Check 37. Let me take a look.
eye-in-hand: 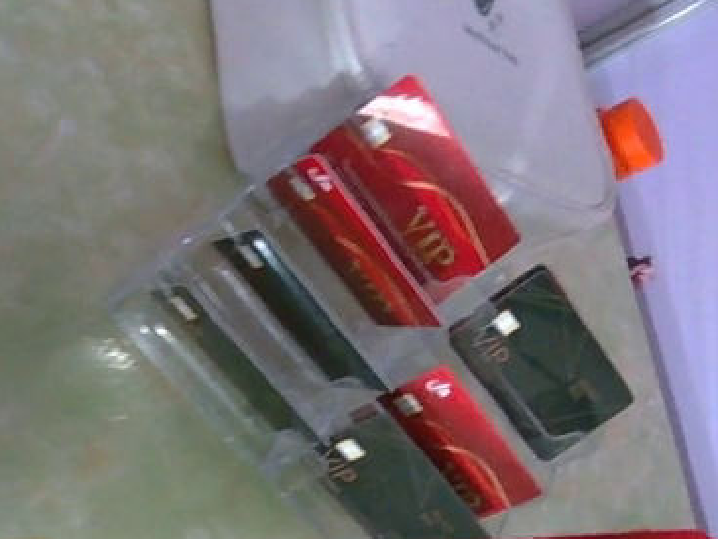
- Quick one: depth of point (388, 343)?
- 13.3 inches
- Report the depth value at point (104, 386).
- 11.7 inches
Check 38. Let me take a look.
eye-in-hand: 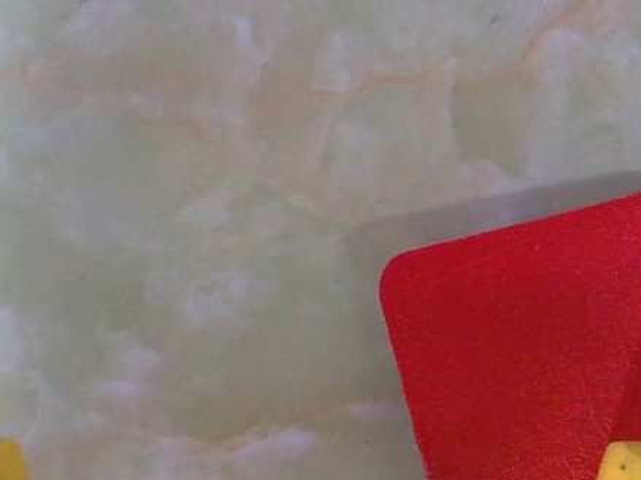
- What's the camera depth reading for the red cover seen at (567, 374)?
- 3.8 inches
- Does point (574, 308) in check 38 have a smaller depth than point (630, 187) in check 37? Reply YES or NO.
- YES
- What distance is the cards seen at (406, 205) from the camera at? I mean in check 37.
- 13.1 inches
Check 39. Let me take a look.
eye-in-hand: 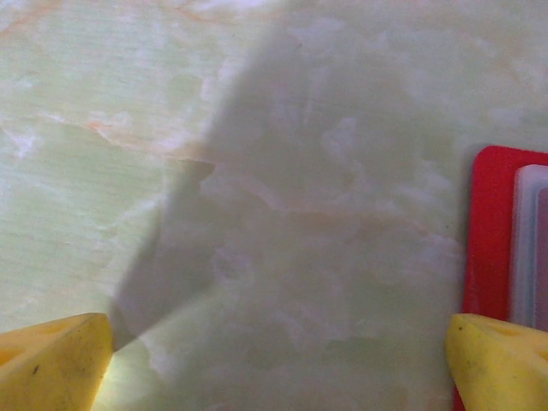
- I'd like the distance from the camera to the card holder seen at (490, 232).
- 3.8 inches
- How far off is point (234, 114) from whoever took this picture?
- 4.3 inches
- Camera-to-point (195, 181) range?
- 4.1 inches
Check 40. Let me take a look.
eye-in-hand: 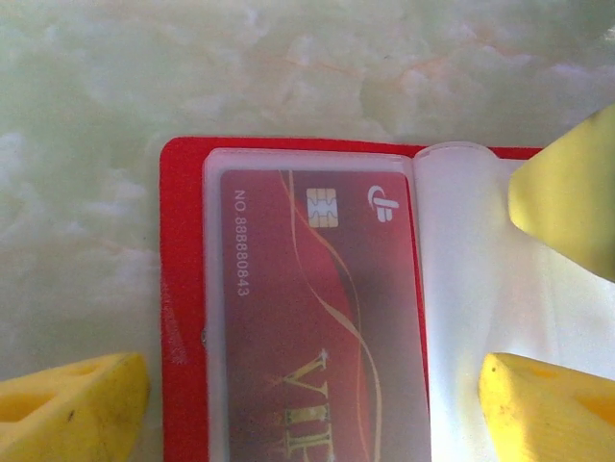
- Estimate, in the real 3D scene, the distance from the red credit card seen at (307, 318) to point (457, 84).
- 3.9 inches
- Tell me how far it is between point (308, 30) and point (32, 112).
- 3.5 inches
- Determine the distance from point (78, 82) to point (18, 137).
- 0.9 inches
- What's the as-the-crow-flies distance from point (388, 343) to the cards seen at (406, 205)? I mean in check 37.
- 2.4 inches
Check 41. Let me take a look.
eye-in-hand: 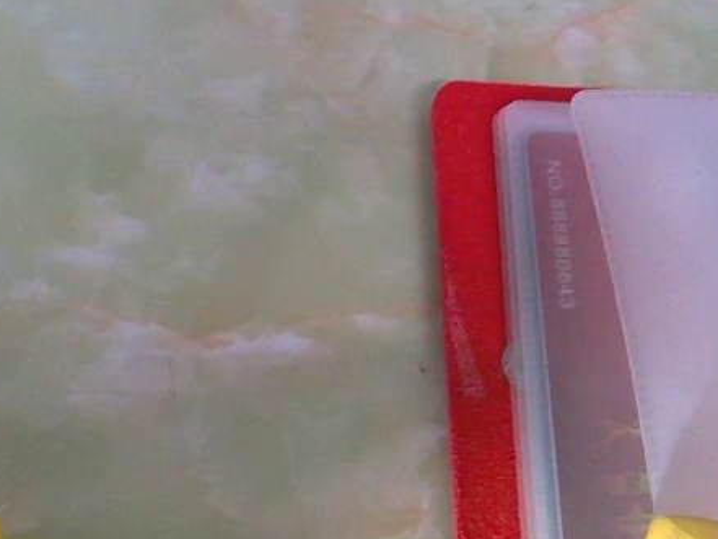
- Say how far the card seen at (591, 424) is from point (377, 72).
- 3.0 inches
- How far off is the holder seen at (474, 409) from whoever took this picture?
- 4.4 inches
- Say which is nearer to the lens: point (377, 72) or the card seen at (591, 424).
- the card seen at (591, 424)
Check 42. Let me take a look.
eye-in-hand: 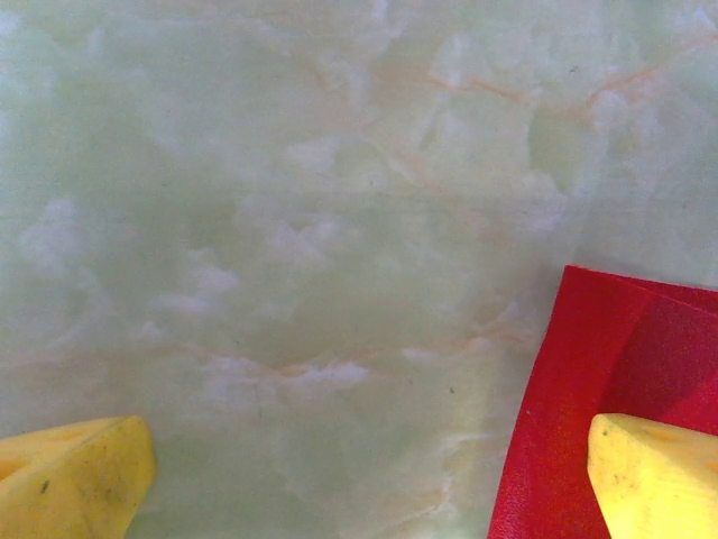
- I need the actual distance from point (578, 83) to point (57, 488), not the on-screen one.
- 5.2 inches
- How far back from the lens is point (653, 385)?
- 3.8 inches
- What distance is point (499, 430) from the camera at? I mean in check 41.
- 4.4 inches
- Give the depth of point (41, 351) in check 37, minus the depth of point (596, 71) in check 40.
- 5.3 inches
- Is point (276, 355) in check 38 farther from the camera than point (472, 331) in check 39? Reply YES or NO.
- YES
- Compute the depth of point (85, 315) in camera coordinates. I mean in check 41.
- 4.1 inches
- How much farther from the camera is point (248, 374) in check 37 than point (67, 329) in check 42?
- 8.9 inches
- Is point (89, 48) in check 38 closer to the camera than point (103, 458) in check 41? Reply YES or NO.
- NO
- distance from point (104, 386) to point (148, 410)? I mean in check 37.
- 0.8 inches
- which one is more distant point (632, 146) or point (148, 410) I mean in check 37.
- point (632, 146)
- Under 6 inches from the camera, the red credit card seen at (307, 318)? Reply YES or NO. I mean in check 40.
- YES
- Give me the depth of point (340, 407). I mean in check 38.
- 4.4 inches
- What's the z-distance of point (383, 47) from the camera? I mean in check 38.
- 4.4 inches
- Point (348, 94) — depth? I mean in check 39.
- 4.4 inches
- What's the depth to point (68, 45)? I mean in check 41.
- 4.6 inches
